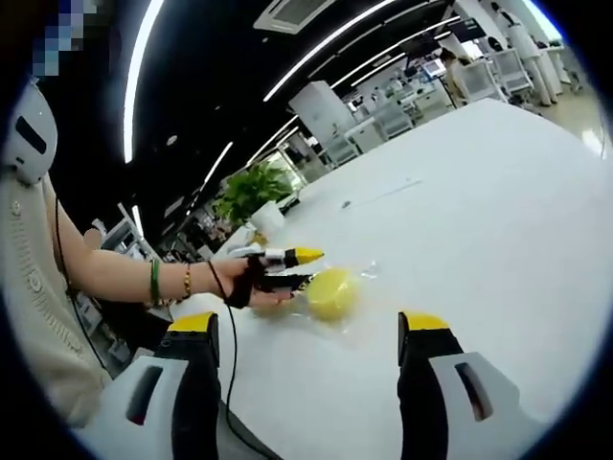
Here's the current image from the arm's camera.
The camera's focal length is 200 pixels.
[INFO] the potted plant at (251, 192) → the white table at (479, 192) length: 82.0 cm.
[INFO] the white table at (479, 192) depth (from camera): 25.0 cm.
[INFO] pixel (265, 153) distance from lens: 548.4 cm.
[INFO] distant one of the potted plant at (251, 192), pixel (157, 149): Pixel (157, 149).
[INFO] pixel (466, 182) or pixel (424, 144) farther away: Pixel (424, 144).
